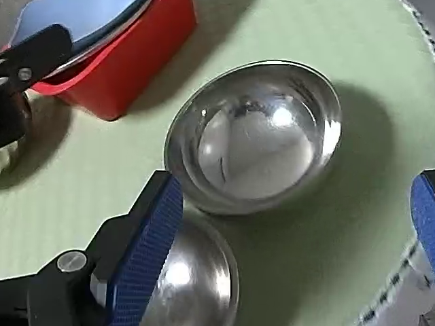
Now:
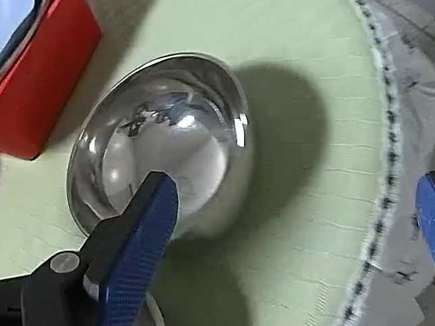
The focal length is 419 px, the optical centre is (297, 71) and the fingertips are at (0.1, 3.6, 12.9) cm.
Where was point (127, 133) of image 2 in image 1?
[228, 116]
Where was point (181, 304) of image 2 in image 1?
[245, 266]
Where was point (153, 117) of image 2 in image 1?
[254, 108]
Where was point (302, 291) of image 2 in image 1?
[348, 275]
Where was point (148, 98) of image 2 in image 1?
[251, 91]
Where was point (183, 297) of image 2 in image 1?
[248, 260]
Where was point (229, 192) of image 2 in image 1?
[307, 183]
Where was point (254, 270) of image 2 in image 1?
[312, 251]
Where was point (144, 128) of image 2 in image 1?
[244, 116]
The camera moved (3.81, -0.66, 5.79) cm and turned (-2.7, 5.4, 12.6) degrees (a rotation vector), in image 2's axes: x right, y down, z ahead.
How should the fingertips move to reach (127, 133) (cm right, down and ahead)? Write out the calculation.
Same point in image 1: (228, 116)
Lens distortion: too large to triangulate
Depth by eye ≈ 28.1 cm
Right of the camera ≈ -12.2 cm
Down from the camera ≈ 4.5 cm
Offset = (right, down, depth) − fingertips = (-12.2, 4.5, 28.1) − (0.1, 3.6, 12.9) = (-12.3, 0.9, 15.2) cm
Between the fingers? no
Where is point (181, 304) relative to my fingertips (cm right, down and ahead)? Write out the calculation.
Same point in image 1: (245, 266)
Lens distortion: too large to triangulate
Depth by eye ≈ 23.6 cm
Right of the camera ≈ -7.6 cm
Down from the camera ≈ 15.3 cm
Offset = (right, down, depth) − fingertips = (-7.6, 15.3, 23.6) − (0.1, 3.6, 12.9) = (-7.7, 11.7, 10.7) cm
Between the fingers? no
